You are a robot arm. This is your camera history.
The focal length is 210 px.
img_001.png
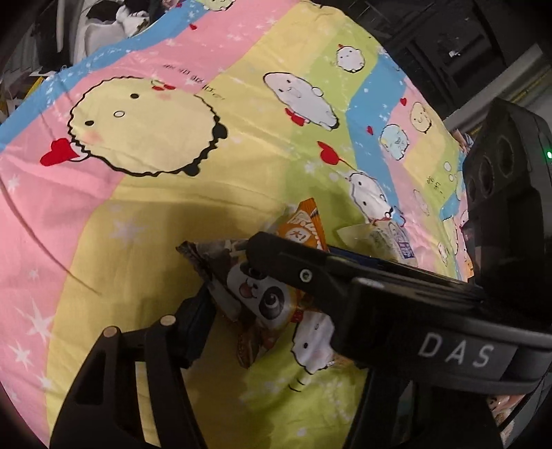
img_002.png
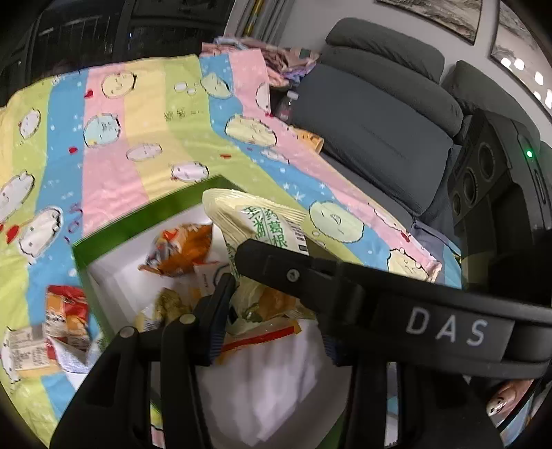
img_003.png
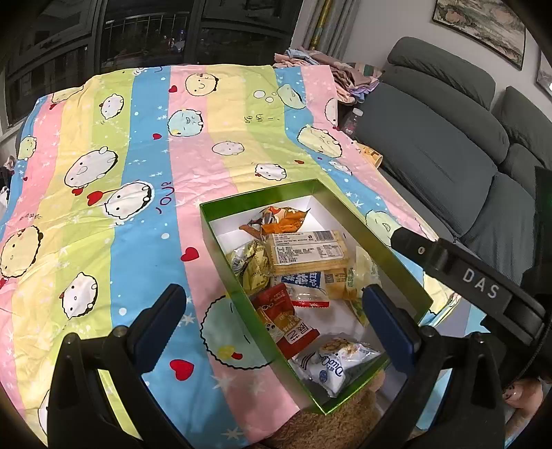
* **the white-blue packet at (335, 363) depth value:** 16.1 centimeters.
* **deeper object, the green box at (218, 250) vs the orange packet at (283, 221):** The orange packet.
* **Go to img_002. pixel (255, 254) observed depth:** 8.6 centimeters.
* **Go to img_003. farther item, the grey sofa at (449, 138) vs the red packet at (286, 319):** The grey sofa.
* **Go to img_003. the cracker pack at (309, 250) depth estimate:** 25.1 centimeters.
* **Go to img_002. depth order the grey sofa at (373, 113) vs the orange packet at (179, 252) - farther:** The grey sofa.
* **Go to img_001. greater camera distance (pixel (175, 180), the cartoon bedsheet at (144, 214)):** Pixel (175, 180).
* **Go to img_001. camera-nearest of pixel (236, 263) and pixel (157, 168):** Pixel (236, 263).
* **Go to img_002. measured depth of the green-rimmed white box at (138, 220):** 18.7 centimeters.
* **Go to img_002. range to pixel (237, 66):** 54.4 centimeters.
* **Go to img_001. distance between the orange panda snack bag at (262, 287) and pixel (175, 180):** 9.6 centimeters.
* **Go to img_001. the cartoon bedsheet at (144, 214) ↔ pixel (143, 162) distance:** 4.1 centimeters.
